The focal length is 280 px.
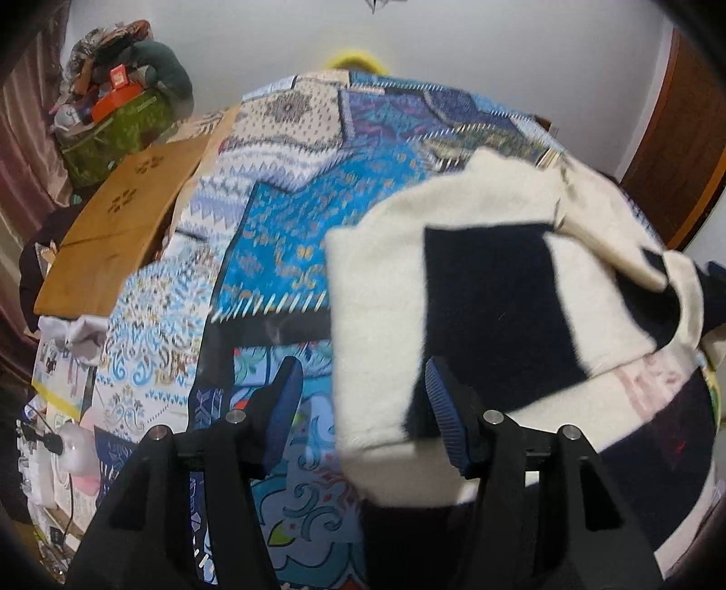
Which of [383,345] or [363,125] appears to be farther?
[363,125]

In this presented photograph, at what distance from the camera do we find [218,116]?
645 mm

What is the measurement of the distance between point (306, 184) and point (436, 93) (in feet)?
1.469

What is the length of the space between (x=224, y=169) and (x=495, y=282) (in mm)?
392

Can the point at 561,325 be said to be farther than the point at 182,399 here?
No

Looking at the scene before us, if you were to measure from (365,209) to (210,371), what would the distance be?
0.192m

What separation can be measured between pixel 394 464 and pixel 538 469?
0.066 metres

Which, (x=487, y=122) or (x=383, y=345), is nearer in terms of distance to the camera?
(x=383, y=345)

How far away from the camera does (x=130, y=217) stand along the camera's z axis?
13.89 inches

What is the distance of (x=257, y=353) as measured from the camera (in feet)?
0.643

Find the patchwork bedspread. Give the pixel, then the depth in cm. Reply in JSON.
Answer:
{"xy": [282, 236], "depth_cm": 26.3}

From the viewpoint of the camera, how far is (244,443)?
0.219 ft

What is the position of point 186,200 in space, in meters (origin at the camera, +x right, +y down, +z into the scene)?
(-0.249, -0.129, 0.316)

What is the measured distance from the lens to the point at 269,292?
22.1 centimetres

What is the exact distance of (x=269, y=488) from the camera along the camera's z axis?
12.1 cm

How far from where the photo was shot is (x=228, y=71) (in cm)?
94.4

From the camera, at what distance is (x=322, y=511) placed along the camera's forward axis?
106 millimetres

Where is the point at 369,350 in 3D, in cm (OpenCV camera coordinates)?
(0.3, 3.2, 15.3)
